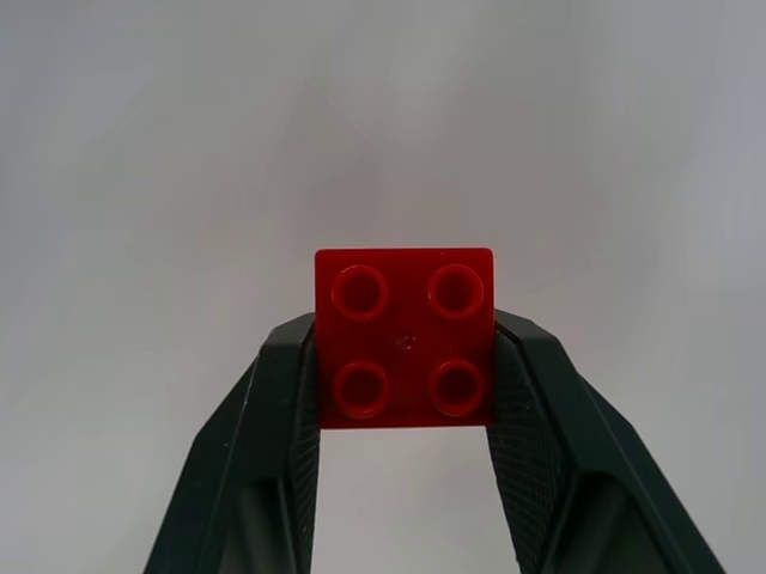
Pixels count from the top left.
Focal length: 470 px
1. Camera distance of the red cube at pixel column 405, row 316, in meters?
From where the picture was taken, the red cube at pixel column 405, row 316 is about 0.083 meters away.
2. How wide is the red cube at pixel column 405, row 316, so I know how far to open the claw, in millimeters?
The red cube at pixel column 405, row 316 has a width of 31 millimeters.
